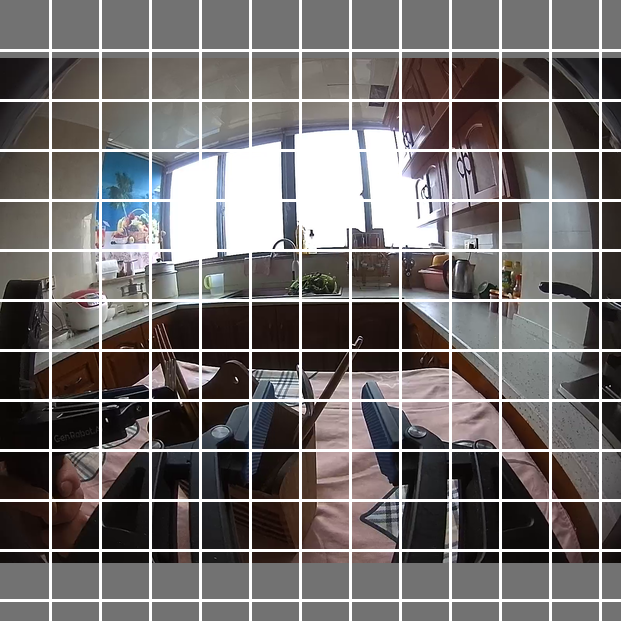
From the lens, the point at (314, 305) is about 1.30 m away.
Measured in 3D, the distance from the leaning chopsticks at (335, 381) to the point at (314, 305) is 1.15 m.
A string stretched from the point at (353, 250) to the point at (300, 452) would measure 1.54 m.
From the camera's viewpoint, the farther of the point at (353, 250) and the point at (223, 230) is the point at (223, 230).
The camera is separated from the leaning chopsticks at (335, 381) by 0.16 m.
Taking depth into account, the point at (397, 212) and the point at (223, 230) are 1.58 m apart.
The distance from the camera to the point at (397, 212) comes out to 1.80 m.
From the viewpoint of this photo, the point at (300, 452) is 0.16 m away.
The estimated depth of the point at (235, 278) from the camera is 1.89 m.
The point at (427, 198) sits 1.31 m from the camera.
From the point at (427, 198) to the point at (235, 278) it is 1.60 m.
